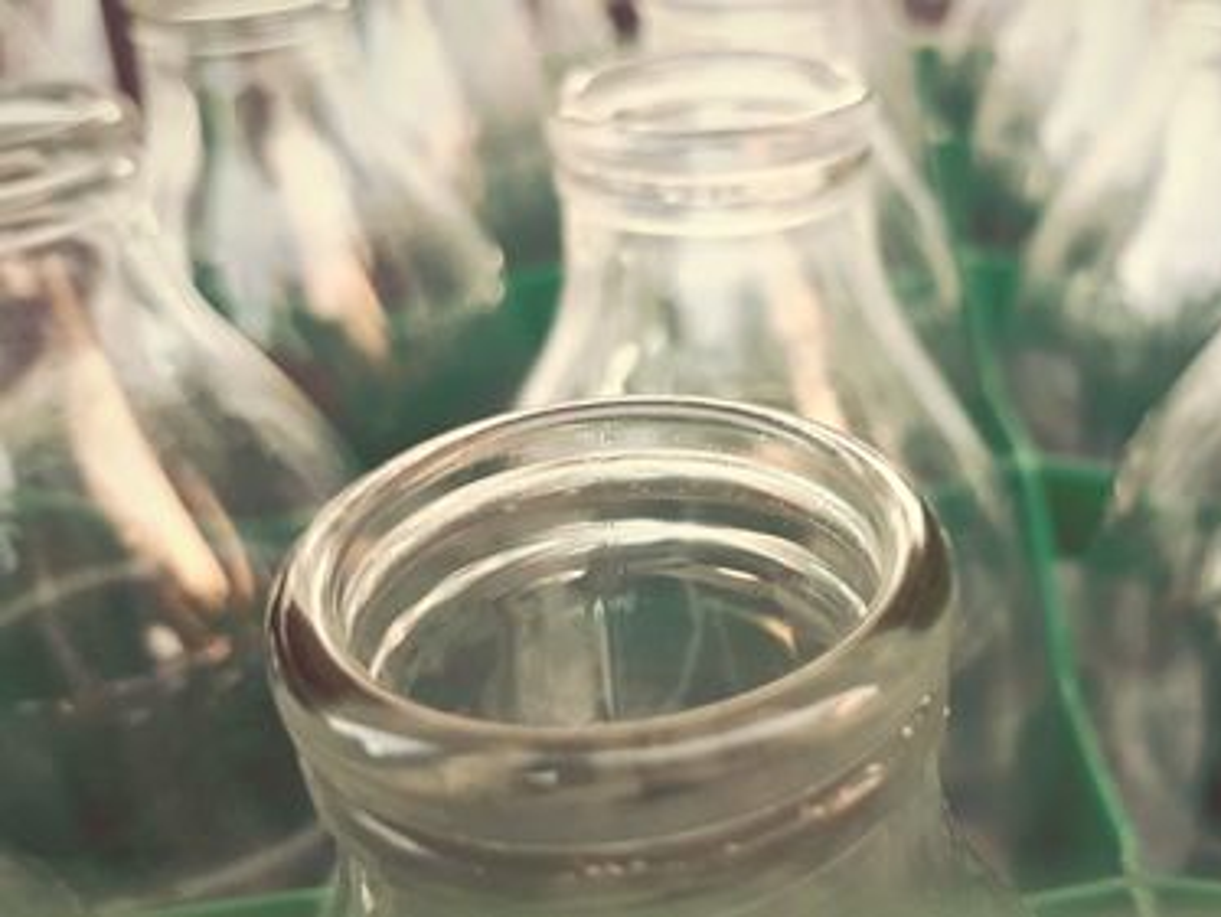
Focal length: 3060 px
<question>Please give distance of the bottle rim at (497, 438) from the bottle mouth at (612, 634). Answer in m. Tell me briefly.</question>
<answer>About 0.019 meters apart.</answer>
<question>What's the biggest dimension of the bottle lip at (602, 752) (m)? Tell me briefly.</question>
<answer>0.045 meters end to end.</answer>
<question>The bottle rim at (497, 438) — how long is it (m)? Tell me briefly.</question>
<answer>Roughly 0.047 meters at its longest.</answer>
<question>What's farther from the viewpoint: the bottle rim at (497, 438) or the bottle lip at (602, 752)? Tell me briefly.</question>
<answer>That would be the bottle rim.</answer>
